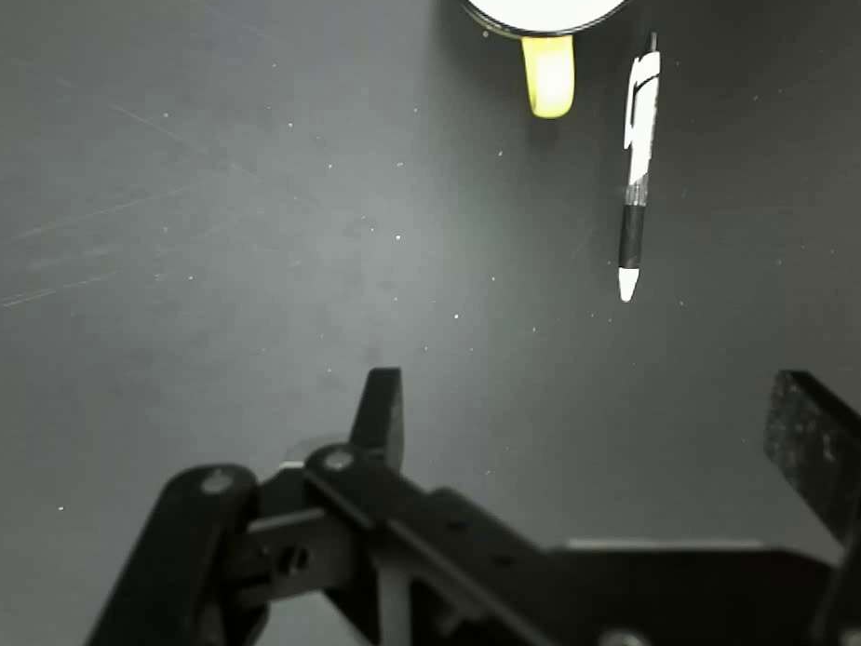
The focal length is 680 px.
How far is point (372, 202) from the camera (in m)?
0.375
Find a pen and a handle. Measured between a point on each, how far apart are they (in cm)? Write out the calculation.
Pen: at (640, 167), depth ≈ 36.2 cm
Handle: at (550, 78), depth ≈ 28.6 cm
Difference across the image ≈ 6.1 cm
Depth difference = 36.2 − 28.6 = 7.6 cm
Total distance = √(difference across the image² + depth difference²) = √(6.1² + 7.6²) = 9.7 cm
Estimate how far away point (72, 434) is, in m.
0.422
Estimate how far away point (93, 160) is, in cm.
36.8
